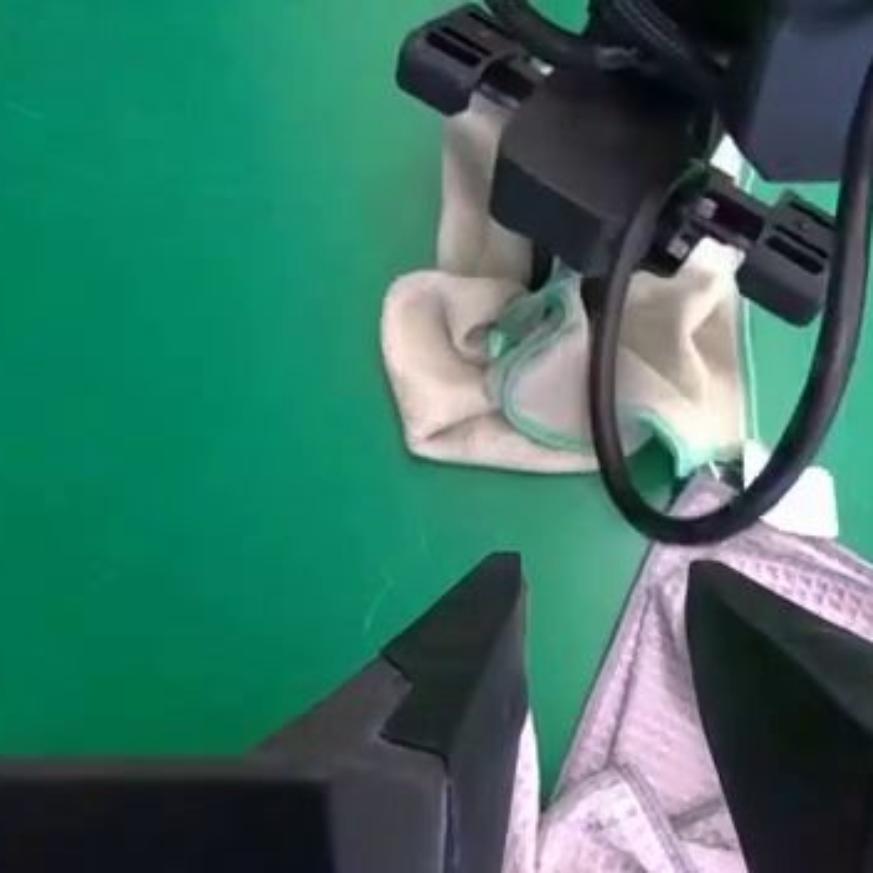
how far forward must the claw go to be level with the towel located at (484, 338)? 25.3 centimeters.
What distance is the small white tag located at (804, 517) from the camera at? 35.0 centimeters.
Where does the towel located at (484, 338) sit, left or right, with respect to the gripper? Left.
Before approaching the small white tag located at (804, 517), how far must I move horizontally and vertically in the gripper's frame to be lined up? 11.0 centimeters right and 9.5 centimeters down.
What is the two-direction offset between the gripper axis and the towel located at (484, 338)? 3.0 centimeters left and 2.3 centimeters down.
